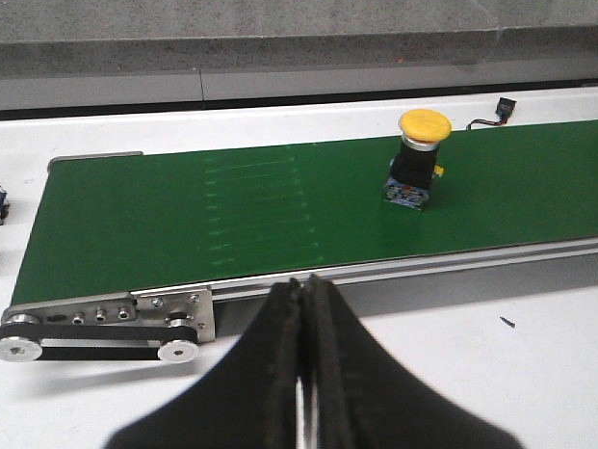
| depth to the point at <243, 188> | 39.4 cm |
| the point at <64, 101>/the point at <433, 128> closer to camera | the point at <433, 128> |
| the point at <221, 418> depth from viewpoint | 6.3 cm |
| the point at <369, 315> camera depth | 39.8 cm |
| the point at <115, 219> depth estimate | 36.4 cm |
| depth reading for the point at <84, 343> | 32.4 cm |
